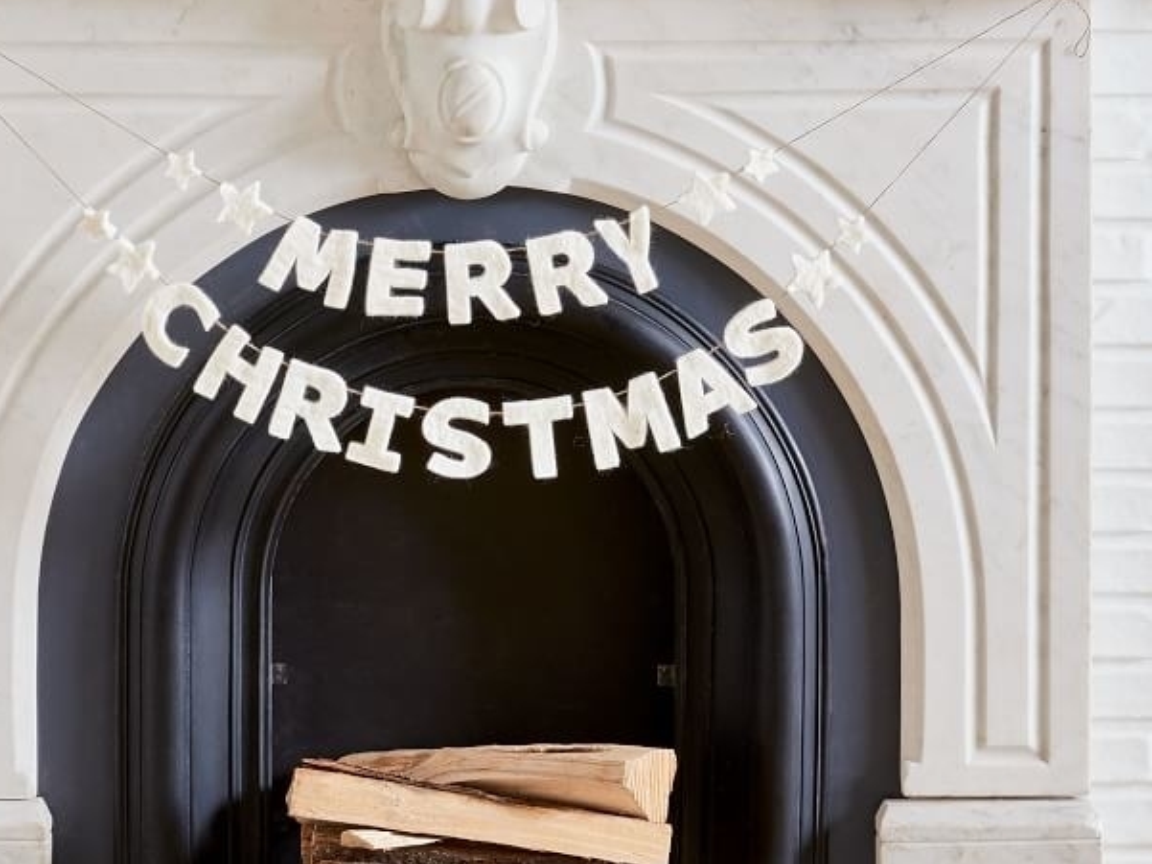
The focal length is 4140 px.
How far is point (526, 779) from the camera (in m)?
4.27
